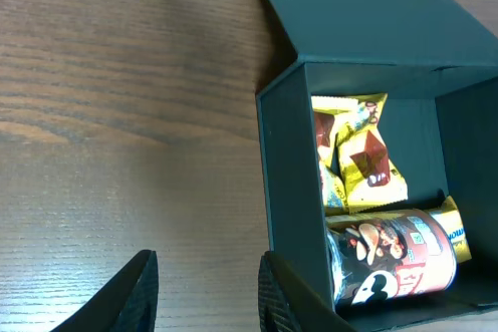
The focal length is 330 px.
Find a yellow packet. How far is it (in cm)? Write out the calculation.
Pixel: (375, 181)
Opposite edges: (338, 158), (386, 147)
Span in the image = √((386 − 338)² + (158 − 147)²) = 49 px
Actual span ≈ 3.9 cm
Depth = focal length × actual span / span in the image = 330 × 3.9 / 49 = 26.3 cm
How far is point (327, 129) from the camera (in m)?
0.269
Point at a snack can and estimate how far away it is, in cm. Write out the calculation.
Pixel: (390, 246)
Opposite edges: (388, 211), (396, 297)
Span in the image = √((396 − 388)² + (297 − 211)²) = 86 px
Actual span ≈ 6.1 cm
Depth = focal length × actual span / span in the image = 330 × 6.1 / 86 = 23.4 cm
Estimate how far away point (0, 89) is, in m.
0.250
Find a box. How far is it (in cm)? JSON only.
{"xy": [386, 37], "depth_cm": 25.2}
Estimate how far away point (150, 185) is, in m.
0.265
